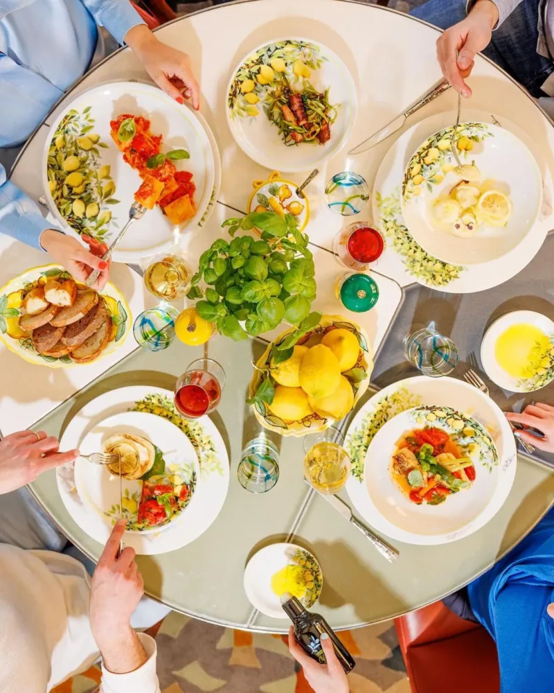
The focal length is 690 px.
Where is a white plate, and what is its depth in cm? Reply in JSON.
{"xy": [122, 173], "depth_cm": 121.1}
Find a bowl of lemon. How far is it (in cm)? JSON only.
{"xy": [471, 195], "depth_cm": 120.0}
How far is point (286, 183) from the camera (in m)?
1.20
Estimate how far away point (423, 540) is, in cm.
123.5
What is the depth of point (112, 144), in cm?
120.8
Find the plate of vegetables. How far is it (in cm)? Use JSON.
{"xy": [430, 461], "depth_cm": 123.0}
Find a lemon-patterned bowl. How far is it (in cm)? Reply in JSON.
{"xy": [311, 341], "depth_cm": 114.6}
